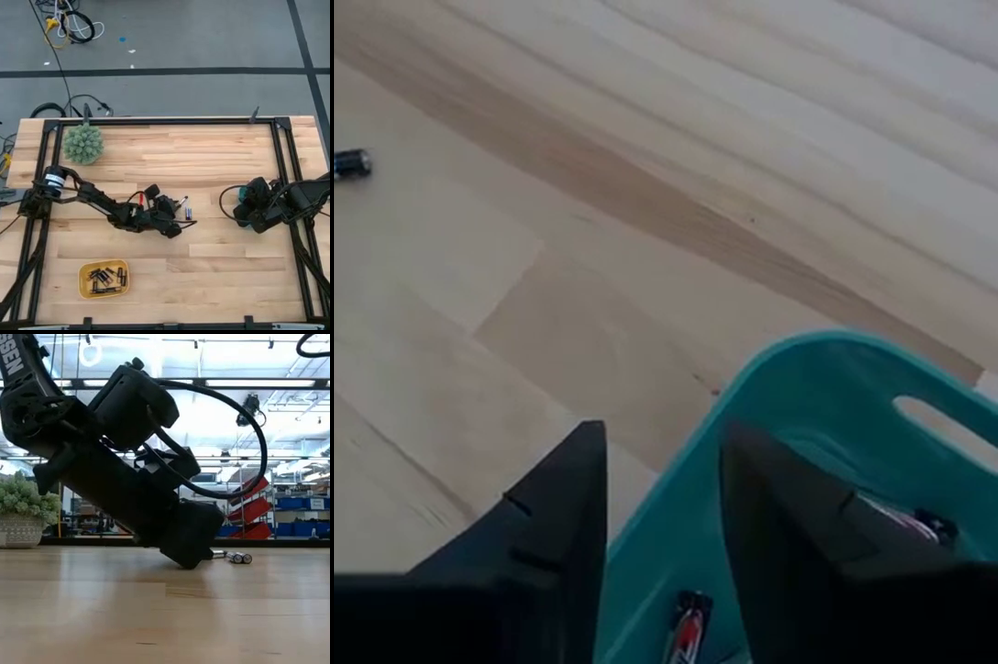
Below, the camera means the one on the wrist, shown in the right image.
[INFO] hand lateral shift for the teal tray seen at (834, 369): 52 mm right.
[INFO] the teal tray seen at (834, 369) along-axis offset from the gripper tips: 49 mm.
